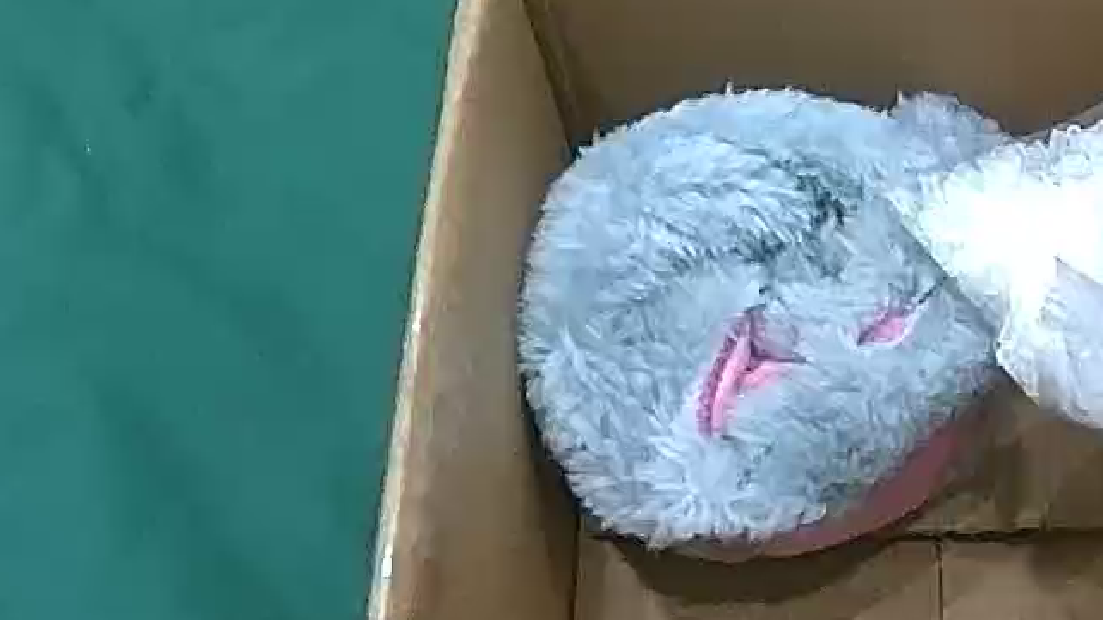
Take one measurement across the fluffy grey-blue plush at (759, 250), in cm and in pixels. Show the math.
Physical size ≈ 7.4 cm
Edges: (752, 543), (763, 92)
Apparent size = √((763 − 752)² + (543 − 92)²) = 451 px
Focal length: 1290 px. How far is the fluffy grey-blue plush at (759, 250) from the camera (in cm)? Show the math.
Distance = focal length × physical size / apparent size = 1290 × 7.4 / 451 = 21.2 cm
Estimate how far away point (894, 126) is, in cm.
20.7
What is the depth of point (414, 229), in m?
0.31
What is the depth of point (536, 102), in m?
0.22
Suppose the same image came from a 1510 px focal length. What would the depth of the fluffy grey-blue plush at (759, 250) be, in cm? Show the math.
Distance = focal length × physical size / apparent size = 1510 × 7.4 / 451 = 24.8 cm
